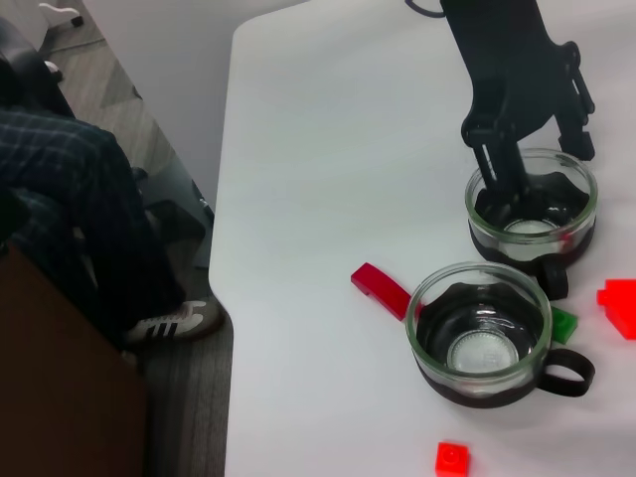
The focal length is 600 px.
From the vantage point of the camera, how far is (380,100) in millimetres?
544

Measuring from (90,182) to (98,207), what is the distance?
6.0 centimetres

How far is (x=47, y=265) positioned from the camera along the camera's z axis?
1.146 metres

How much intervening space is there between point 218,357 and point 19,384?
511mm

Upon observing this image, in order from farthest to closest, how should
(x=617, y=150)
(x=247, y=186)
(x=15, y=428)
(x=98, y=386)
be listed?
(x=98, y=386), (x=15, y=428), (x=247, y=186), (x=617, y=150)

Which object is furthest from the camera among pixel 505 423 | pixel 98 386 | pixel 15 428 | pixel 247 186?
pixel 98 386

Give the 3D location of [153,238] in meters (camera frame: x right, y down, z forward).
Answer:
(-0.388, -0.007, 1.374)

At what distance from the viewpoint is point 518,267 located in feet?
1.228

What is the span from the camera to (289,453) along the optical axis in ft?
1.150

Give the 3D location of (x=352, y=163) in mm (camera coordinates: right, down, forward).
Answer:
(24, -65, 500)

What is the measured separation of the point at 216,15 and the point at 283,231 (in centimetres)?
39.0

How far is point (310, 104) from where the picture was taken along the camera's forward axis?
22.47 inches

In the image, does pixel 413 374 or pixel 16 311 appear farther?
pixel 16 311

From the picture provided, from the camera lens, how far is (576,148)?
0.415 m

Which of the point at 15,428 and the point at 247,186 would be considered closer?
the point at 247,186

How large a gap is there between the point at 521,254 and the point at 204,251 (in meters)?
1.262

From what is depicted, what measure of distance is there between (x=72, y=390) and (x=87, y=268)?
42.3cm

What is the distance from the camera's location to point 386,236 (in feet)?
1.438

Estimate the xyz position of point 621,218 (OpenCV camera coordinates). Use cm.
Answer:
(19.2, -1.5, 39.2)

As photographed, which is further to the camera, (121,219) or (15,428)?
(121,219)

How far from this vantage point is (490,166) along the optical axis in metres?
0.377

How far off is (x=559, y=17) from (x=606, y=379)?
0.361 metres

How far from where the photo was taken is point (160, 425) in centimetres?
125.9
